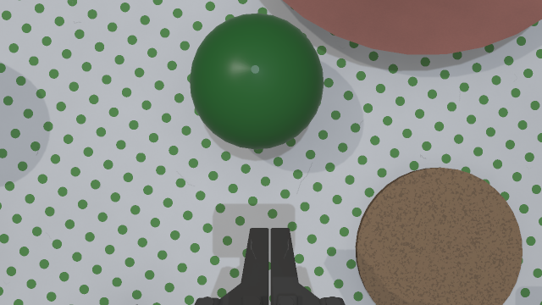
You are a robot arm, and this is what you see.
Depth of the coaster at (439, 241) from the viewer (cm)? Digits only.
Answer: 22.3
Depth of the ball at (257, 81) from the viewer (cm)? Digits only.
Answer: 15.9
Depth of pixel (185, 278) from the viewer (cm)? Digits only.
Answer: 22.5
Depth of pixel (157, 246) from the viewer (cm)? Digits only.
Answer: 22.5
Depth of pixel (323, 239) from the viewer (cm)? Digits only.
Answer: 22.6
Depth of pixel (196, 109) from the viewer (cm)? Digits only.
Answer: 18.4
